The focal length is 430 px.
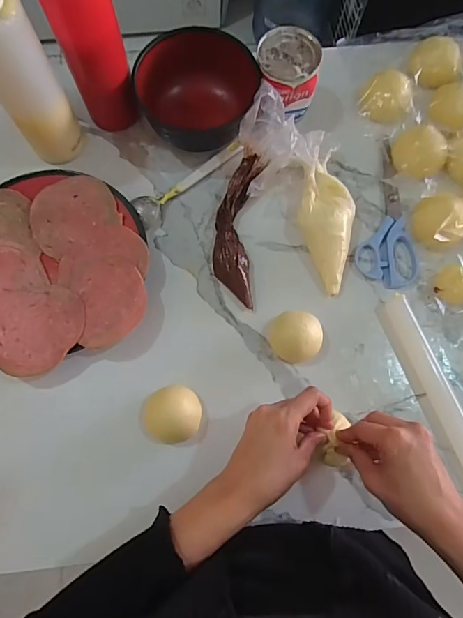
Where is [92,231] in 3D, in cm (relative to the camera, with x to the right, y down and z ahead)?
(-16.3, -9.0, 49.8)

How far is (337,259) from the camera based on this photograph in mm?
480

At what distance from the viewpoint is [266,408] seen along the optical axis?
14.48 inches

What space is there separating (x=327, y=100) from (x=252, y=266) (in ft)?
0.860

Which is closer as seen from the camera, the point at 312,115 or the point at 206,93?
the point at 206,93

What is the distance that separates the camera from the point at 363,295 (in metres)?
0.497

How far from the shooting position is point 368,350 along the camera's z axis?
0.478 meters

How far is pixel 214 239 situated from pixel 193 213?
0.139ft

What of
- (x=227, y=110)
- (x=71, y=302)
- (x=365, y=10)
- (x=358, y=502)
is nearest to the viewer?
(x=358, y=502)

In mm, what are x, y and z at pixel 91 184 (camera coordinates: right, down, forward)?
(-161, -143, 491)

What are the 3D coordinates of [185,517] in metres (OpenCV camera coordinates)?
(-0.038, 0.173, 0.352)

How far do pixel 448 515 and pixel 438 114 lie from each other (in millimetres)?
453

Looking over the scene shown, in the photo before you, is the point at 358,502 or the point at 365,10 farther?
the point at 365,10

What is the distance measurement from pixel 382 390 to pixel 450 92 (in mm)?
379

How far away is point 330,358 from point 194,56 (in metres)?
0.385

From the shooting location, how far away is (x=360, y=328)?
48.6cm

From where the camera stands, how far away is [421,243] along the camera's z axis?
49.3 centimetres

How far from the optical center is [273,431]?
1.158 ft

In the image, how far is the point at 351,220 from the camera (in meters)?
0.489

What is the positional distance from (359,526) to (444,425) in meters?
0.138

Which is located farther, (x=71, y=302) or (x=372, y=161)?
(x=372, y=161)

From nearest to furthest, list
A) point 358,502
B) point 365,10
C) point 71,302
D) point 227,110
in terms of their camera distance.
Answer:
point 358,502
point 71,302
point 227,110
point 365,10

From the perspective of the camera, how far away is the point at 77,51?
1.429 feet
